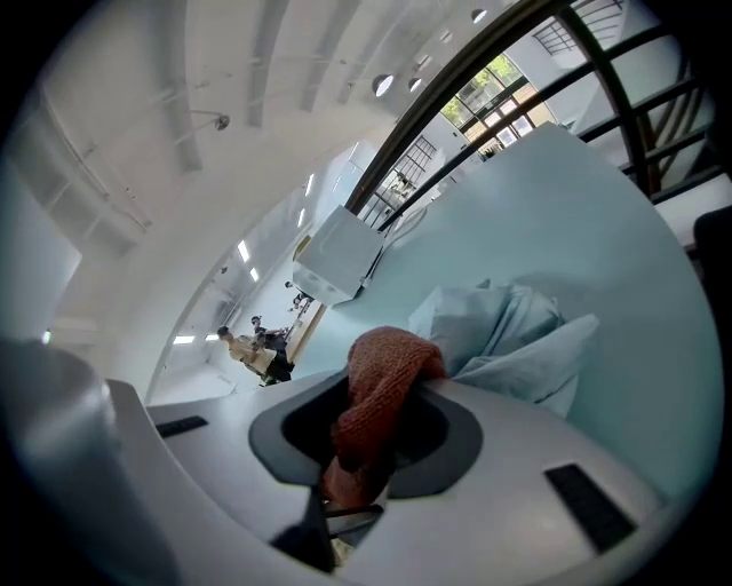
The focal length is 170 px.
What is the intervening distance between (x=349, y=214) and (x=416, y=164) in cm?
571.6

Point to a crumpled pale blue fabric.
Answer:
(509,332)

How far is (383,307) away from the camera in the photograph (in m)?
0.43

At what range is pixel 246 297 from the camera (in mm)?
5376

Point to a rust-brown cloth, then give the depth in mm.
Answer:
[378,396], 74 mm

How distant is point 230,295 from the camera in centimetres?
513.1

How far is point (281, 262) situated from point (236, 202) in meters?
3.77

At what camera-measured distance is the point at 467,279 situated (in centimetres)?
24.2

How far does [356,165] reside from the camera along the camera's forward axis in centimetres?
473.2

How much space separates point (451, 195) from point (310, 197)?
6.26m

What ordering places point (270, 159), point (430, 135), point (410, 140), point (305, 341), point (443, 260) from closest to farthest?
point (443, 260), point (410, 140), point (305, 341), point (270, 159), point (430, 135)

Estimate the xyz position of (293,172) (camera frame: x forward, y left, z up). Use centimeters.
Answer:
(275.8, 144.2, 217.6)

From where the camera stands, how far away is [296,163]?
2807mm

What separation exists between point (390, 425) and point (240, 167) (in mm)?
3862

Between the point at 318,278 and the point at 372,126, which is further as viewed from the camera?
the point at 372,126

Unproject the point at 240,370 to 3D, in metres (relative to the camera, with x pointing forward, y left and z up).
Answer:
(4.412, 4.068, -2.604)

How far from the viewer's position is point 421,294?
32.4 centimetres

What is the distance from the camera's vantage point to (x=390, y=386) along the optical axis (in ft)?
0.24

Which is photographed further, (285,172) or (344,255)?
(285,172)
